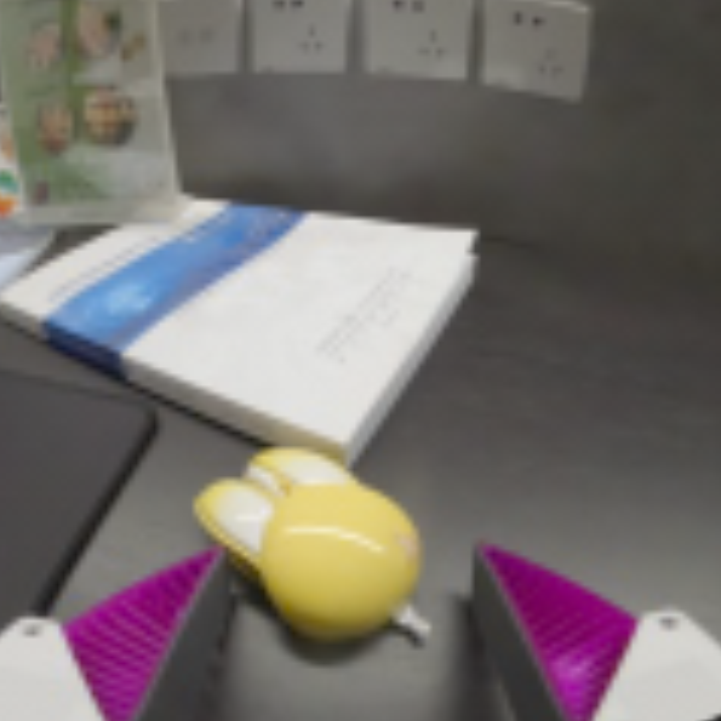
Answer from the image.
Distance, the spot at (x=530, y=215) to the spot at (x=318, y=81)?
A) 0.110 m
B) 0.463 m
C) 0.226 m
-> C
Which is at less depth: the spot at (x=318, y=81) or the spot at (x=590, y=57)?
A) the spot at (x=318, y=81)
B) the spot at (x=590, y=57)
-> B
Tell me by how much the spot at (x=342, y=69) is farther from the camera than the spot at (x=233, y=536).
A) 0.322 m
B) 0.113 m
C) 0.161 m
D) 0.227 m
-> D
